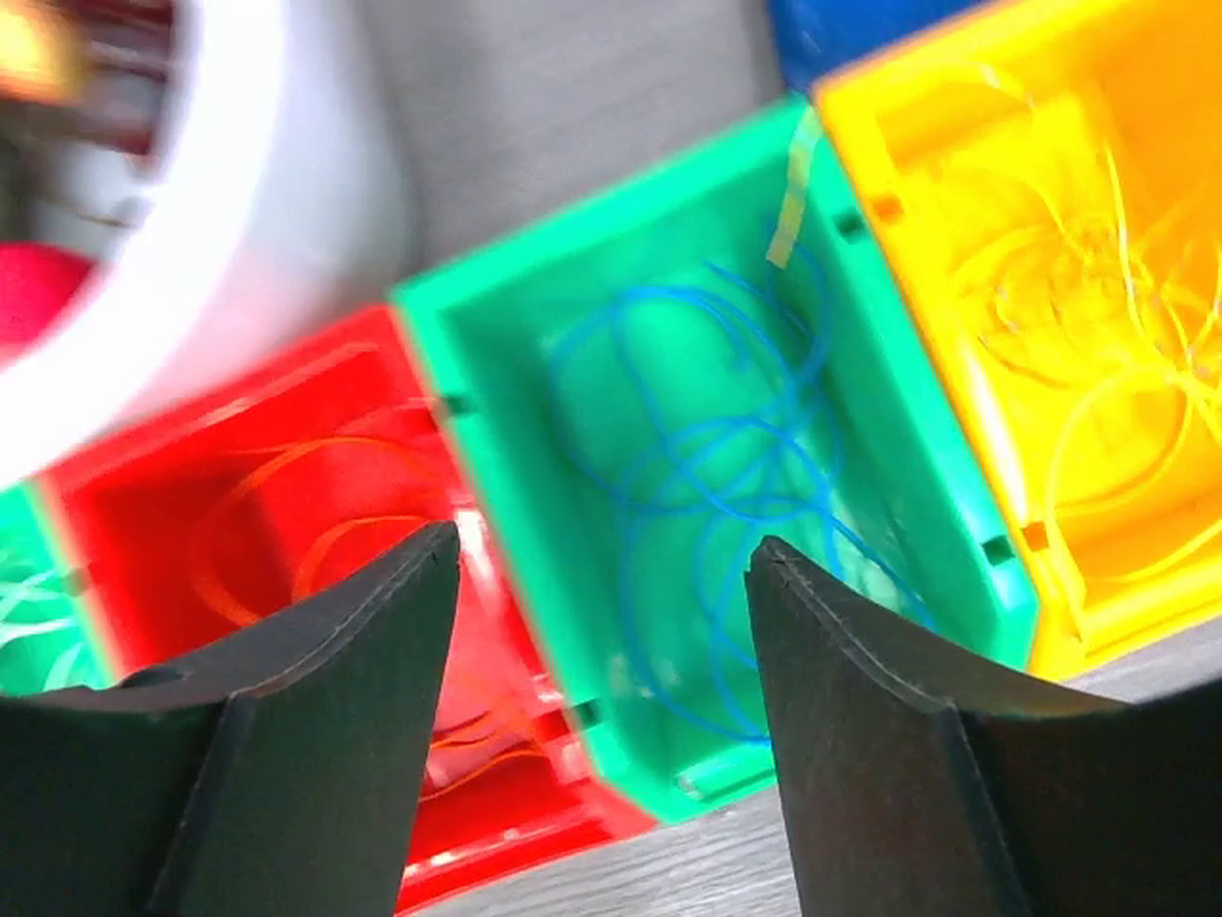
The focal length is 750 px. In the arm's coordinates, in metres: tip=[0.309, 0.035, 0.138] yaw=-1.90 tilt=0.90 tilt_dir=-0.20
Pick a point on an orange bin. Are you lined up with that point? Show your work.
Orange bin: at (1028, 148)
Spot straight below the gripper: (660, 512)
Offset right in the image ≈ 0.123 m
Offset up in the image ≈ 0.122 m
Image right, in the arm's axes = (cos(yaw), sin(yaw)) = (cos(-1.90), sin(-1.90)) = (-0.323, -0.946)
Image up, in the arm's axes = (-sin(yaw), cos(yaw)) = (0.946, -0.323)
Move = offset right × image right + offset up × image up = 0.123 × (-0.323, -0.946) + 0.122 × (0.946, -0.323) = (0.076, -0.156) m
Target = tip + move = (0.309, 0.035) + (0.076, -0.156) = (0.385, -0.121) m
Distance to move = √(0.076² + (-0.156)²) = 0.174 m
Lined up (within 0.02 m)? 0.174 ≥ 0.02, so no
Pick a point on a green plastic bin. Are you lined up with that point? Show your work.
Green plastic bin: at (489, 316)
Spot straight below the gripper: (660, 512)
Offset right in the image ≈ -0.045 m
Offset up in the image ≈ 0.060 m
Image right, in the arm's axes = (cos(yaw), sin(yaw)) = (cos(-1.90), sin(-1.90)) = (-0.323, -0.946)
Image up, in the arm's axes = (-sin(yaw), cos(yaw)) = (0.946, -0.323)
Move = offset right × image right + offset up × image up = -0.045 × (-0.323, -0.946) + 0.060 × (0.946, -0.323) = (0.071, 0.023) m
Target = tip + move = (0.309, 0.035) + (0.071, 0.023) = (0.380, 0.058) m
Distance to move = √(0.071² + 0.023²) = 0.075 m
Lined up (within 0.02 m)? 0.075 ≥ 0.02, so no
